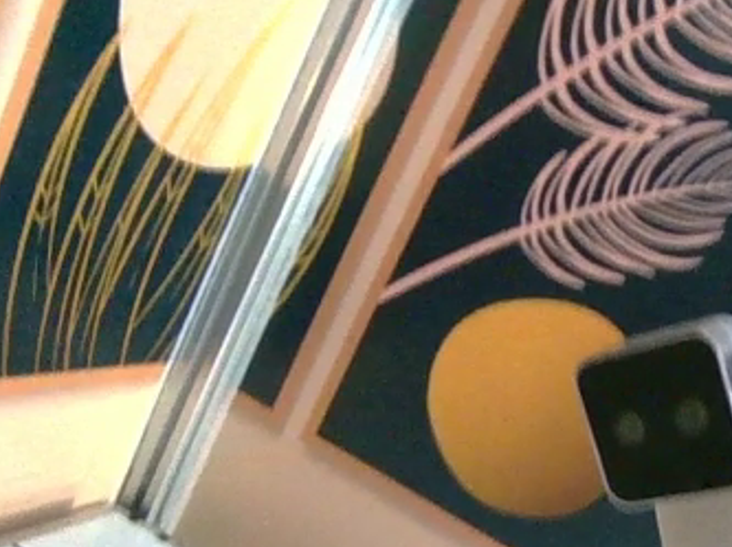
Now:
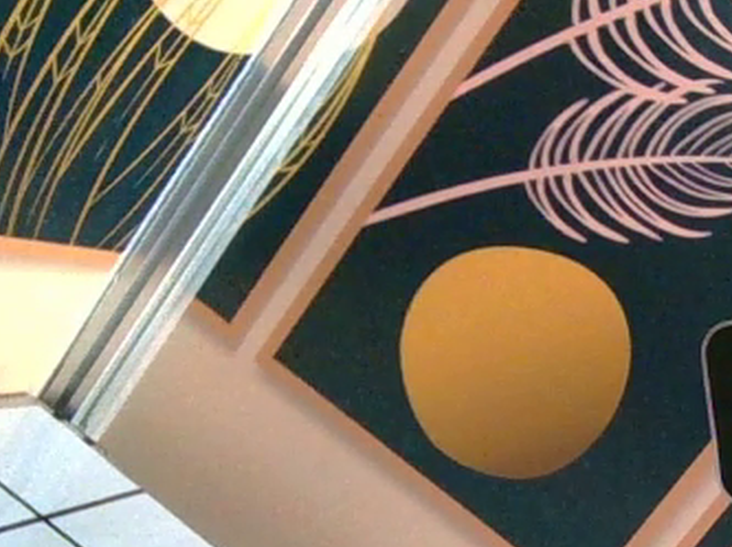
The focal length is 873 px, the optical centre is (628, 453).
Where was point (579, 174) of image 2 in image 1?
[569, 222]
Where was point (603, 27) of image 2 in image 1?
[570, 81]
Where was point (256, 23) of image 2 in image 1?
[252, 137]
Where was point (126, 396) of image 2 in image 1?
[191, 490]
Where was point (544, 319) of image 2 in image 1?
[557, 364]
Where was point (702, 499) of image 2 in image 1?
hidden
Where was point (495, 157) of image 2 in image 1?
[489, 218]
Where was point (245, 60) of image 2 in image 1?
[248, 171]
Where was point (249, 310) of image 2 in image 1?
[288, 394]
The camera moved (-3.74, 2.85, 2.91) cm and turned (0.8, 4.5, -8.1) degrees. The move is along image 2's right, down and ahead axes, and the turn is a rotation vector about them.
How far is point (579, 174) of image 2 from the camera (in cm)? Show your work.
In image 1: (569, 222)
Lens distortion: small
Corrected for the turn = (569, 222) rotated by (-0.8, -4.5, 8.1) degrees = (533, 223)
Shift in y = 223 - 174 = 49 px
Pixels from centre = 223 - 453 = -230 px
Depth = (focal length * move down - pixels from centre * move ahead) / shift = (873 * 2.85 - (-230) * 2.91) / 49 = (2488.05 - (-669.3)) / 49 = 3157.35 / 49 = 64.4 cm
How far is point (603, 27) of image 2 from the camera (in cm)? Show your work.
In image 1: (570, 81)
Lens distortion: small
Corrected for the turn = (570, 81) rotated by (-0.8, -4.5, 8.1) degrees = (554, 84)
Shift in y = 84 - 27 = 57 px
Pixels from centre = 84 - 453 = -369 px
Depth = (focal length * move down - pixels from centre * move ahead) / shift = (873 * 2.85 - (-369) * 2.91) / 57 = (2488.05 - (-1073.79)) / 57 = 3561.84 / 57 = 62.5 cm
